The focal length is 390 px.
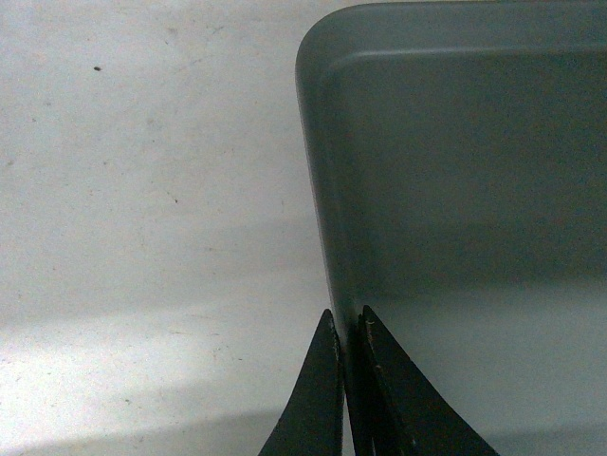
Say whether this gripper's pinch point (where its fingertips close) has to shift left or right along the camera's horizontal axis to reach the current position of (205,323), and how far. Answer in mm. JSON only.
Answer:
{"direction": "left", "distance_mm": 41}

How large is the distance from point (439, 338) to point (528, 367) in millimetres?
25

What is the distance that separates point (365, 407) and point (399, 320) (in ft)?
0.09

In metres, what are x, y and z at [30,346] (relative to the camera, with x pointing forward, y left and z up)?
(0.116, 0.085, -0.034)

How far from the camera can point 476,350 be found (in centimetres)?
10.2

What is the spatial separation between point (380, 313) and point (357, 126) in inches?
2.77

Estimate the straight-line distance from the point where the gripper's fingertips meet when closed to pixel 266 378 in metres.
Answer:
0.03

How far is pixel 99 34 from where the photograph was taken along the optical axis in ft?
0.56

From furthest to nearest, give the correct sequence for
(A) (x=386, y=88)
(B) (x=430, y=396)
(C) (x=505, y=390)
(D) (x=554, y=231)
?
1. (A) (x=386, y=88)
2. (D) (x=554, y=231)
3. (C) (x=505, y=390)
4. (B) (x=430, y=396)

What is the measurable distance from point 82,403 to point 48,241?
5.4cm

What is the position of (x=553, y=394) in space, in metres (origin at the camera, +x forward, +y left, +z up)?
(0.099, -0.065, -0.042)

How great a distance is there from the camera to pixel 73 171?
0.457 feet

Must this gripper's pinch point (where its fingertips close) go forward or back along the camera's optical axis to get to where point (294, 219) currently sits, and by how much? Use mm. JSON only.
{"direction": "forward", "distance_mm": 30}

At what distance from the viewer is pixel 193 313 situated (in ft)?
0.39

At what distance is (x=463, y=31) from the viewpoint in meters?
0.16

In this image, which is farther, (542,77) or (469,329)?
(542,77)

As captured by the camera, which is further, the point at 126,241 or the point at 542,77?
the point at 542,77

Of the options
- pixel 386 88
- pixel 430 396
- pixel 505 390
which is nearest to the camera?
pixel 430 396

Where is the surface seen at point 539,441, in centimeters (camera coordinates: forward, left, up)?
(9.3, -5.7, -5.2)

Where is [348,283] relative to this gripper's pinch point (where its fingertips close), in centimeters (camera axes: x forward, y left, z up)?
(1.0, -0.3, 0.8)

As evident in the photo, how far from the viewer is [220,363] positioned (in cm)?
11.5

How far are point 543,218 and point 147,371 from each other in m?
0.13

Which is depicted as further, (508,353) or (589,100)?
(589,100)

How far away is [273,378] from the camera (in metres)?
0.11

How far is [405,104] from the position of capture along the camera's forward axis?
14.6 centimetres

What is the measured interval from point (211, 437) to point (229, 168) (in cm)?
9.1

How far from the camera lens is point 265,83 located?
16.3 centimetres
